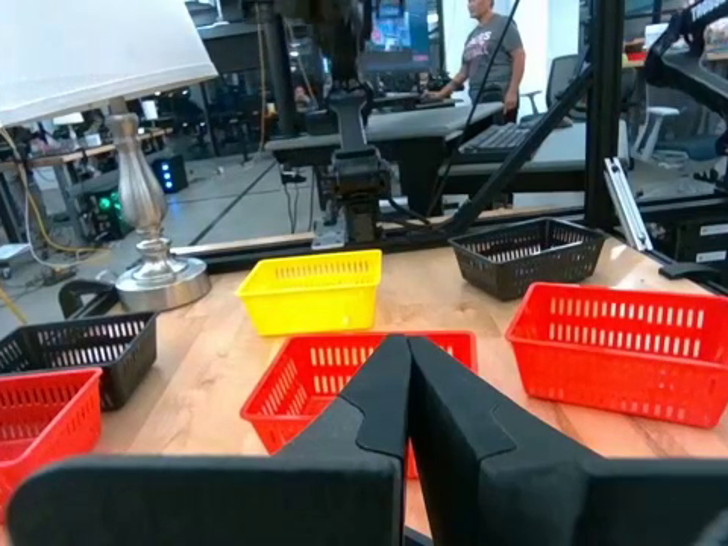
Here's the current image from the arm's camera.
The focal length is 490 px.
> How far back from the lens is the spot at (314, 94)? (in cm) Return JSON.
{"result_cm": 113.4}
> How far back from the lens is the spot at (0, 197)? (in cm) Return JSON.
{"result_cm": 349.0}
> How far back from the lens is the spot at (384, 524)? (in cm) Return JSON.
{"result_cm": 3.6}
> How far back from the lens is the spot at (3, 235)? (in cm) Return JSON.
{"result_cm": 376.1}
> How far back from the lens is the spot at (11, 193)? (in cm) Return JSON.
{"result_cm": 358.0}
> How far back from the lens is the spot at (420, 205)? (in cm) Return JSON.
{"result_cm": 103.6}
